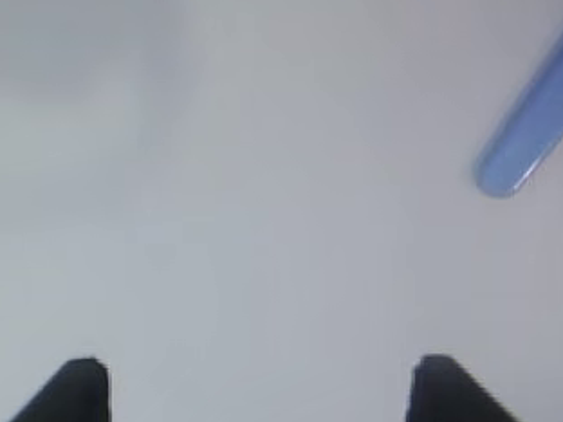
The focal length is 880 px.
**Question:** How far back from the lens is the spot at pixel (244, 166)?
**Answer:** 0.296 m

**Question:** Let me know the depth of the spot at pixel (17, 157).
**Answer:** 0.295 m

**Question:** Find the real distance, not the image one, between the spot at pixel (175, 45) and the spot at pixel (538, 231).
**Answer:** 0.136 m

